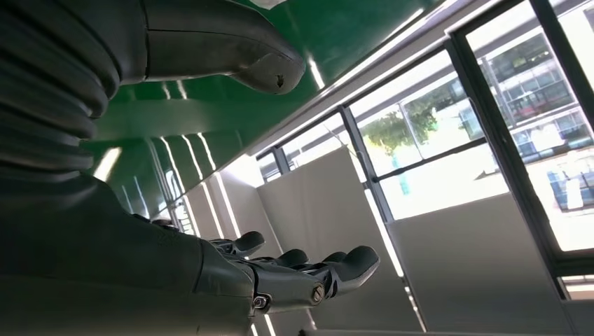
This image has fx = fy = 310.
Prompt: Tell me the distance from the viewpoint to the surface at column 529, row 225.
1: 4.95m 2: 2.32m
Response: 2

